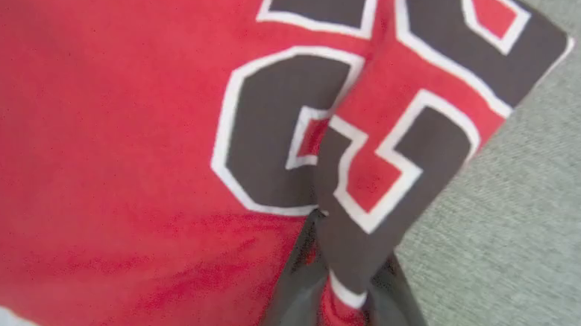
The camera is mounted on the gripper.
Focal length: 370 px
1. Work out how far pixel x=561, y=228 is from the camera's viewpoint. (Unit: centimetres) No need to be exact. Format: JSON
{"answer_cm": 10}
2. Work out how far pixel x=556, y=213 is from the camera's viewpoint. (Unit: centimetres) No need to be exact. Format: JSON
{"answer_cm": 10}
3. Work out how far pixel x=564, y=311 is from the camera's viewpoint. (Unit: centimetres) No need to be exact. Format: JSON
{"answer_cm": 10}
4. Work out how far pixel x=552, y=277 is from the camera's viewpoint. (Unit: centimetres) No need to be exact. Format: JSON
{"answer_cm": 10}
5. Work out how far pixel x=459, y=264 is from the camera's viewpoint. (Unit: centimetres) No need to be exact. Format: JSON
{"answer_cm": 11}
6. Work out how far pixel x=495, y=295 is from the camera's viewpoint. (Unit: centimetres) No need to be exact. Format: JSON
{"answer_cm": 11}
